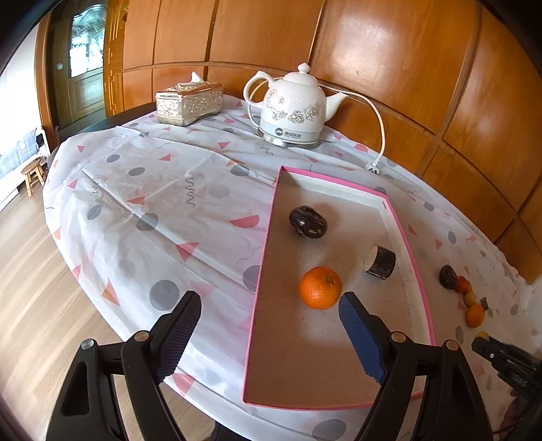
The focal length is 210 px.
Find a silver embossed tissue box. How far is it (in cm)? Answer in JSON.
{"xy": [185, 103], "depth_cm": 40.5}
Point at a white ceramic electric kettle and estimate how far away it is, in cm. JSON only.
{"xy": [296, 109], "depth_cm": 36.6}
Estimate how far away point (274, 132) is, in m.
0.41
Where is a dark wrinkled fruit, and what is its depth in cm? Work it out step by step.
Pixel: (309, 224)
Edges: (292, 210), (322, 235)
Span in the image = √((322 - 292)² + (235 - 210)²) = 39 px
True span ≈ 4.5 cm
Distance from the camera = focal length × true span / span in the image = 210 × 4.5 / 39 = 24.2 cm
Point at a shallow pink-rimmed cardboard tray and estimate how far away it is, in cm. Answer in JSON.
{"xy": [301, 363], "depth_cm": 15.0}
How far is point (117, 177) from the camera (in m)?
0.27
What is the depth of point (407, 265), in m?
0.23
